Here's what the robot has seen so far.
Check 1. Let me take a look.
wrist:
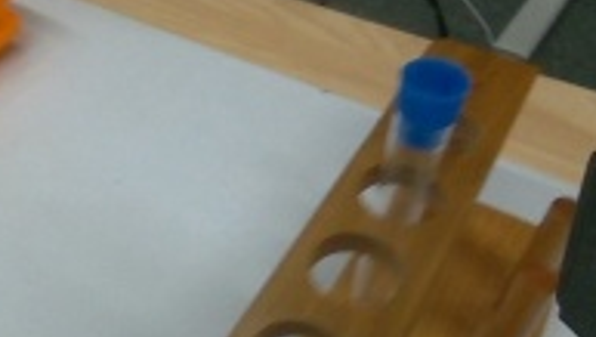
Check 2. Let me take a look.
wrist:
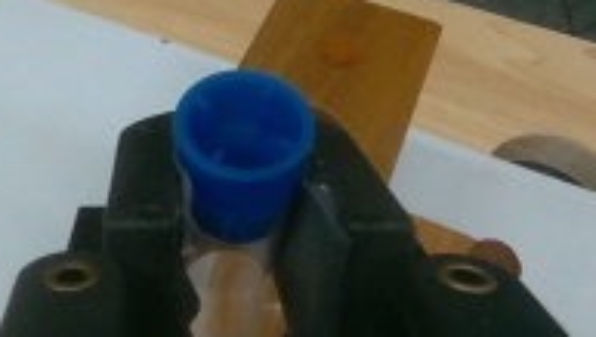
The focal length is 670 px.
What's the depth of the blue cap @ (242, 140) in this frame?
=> I'd say 7.4cm.
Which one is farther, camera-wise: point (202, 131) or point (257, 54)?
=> That's point (257, 54).
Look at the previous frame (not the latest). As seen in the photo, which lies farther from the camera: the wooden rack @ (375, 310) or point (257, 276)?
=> It would be point (257, 276).
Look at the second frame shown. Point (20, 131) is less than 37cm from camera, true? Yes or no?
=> yes
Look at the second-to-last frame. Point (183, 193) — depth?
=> Roughly 30.2cm from the viewpoint.
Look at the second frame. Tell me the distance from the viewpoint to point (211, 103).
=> Somewhere near 7.0cm.
